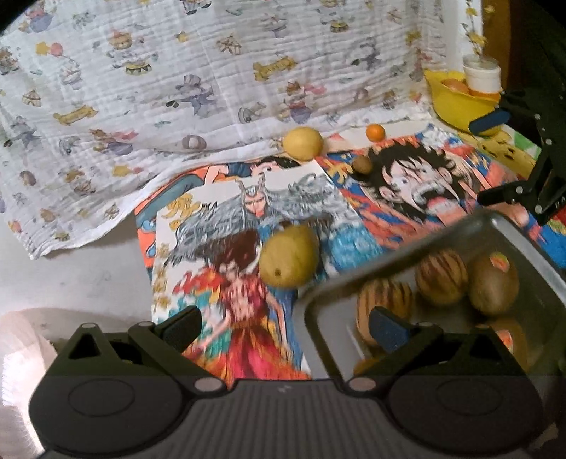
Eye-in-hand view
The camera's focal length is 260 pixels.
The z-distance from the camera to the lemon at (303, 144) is 379 millimeters.
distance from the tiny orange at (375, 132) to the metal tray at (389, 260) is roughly 271 millimeters
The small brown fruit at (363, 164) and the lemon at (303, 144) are 96 millimeters apart.
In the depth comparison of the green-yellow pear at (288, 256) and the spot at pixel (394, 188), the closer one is the green-yellow pear at (288, 256).
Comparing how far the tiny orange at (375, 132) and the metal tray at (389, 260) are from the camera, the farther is the tiny orange.
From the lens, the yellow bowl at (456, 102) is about 368 millimeters away.
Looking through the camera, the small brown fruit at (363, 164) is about 352 millimeters away.
